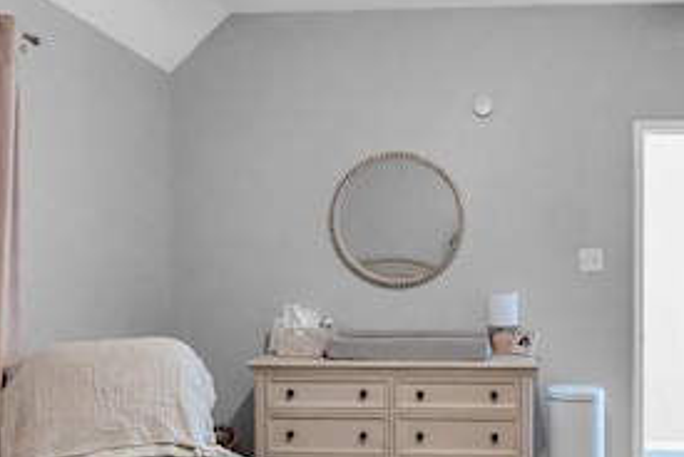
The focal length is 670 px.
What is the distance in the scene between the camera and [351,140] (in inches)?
151

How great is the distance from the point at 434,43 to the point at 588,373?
1.97 meters

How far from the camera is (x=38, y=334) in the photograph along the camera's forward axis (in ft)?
9.69

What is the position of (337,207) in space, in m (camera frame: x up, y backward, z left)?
(0.10, -3.80, -0.01)

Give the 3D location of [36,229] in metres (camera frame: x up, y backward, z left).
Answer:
(-0.04, -2.99, 1.15)

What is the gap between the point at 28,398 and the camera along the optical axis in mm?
2288

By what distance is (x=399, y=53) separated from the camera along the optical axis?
381 centimetres

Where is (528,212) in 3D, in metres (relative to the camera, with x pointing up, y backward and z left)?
(0.09, -3.53, -1.02)

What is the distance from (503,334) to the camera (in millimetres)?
3320

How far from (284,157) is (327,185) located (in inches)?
11.0

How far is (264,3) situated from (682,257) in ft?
10.5

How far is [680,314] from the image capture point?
14.6ft

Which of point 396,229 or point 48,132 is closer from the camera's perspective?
point 48,132

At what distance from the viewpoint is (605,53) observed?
3.50 m

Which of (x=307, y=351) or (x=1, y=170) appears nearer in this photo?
(x=1, y=170)

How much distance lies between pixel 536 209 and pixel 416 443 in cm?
139

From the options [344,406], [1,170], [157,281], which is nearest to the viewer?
[1,170]

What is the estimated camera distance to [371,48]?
3853mm

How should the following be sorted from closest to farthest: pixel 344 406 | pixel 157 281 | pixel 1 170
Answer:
pixel 1 170
pixel 344 406
pixel 157 281

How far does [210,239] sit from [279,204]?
44cm

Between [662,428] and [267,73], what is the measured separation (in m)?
3.53

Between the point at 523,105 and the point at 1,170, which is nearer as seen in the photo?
the point at 1,170

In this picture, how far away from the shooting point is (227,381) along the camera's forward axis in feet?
12.7
